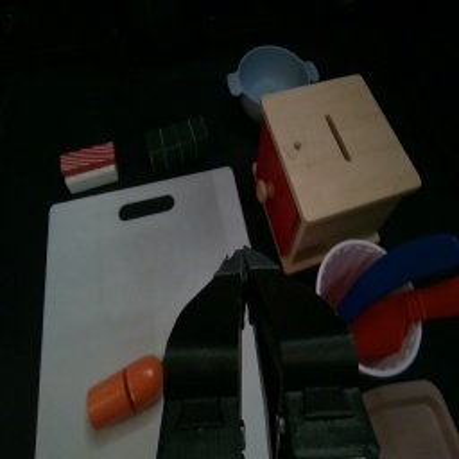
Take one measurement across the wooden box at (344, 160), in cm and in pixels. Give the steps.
Physical size ≈ 17.8 cm
Endpoints: (256, 192), (398, 141)
Apparent size = √((398 - 256)² + (192 - 141)²) = 151 px
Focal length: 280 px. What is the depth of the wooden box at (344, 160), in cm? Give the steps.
Distance from the camera = focal length · physical size / apparent size = 280 · 17.8 / 151 = 33.0 cm
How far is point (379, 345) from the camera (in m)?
0.278
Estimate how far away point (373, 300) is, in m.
0.282
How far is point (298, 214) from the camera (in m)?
0.312
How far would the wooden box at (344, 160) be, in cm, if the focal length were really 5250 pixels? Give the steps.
Distance from the camera = focal length · physical size / apparent size = 5250 · 17.8 / 151 = 618.9 cm
